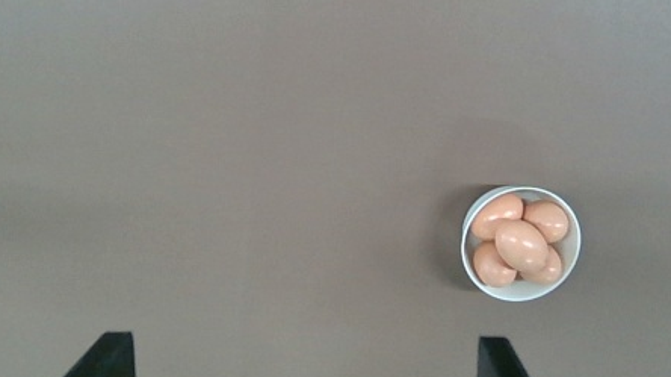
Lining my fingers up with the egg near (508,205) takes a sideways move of 0.172 m to the right.
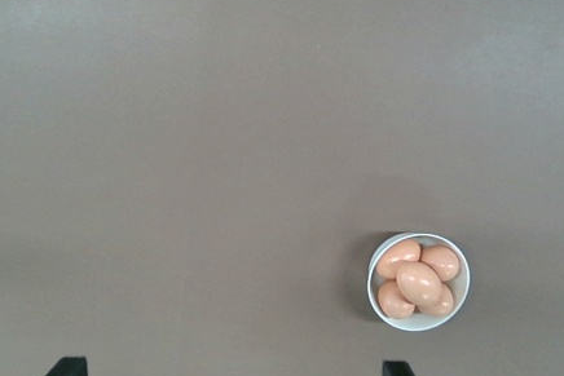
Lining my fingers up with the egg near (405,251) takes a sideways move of 0.168 m to the right.
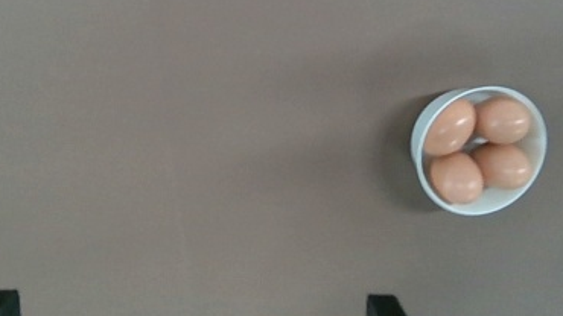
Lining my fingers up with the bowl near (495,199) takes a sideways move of 0.248 m to the right.
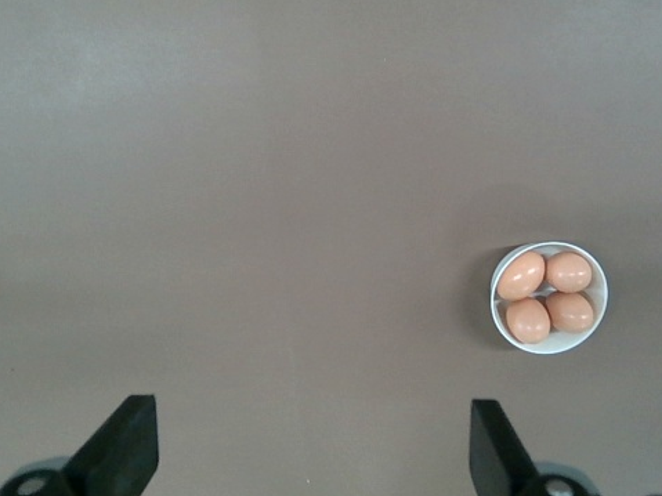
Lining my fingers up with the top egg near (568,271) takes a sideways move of 0.229 m to the right.
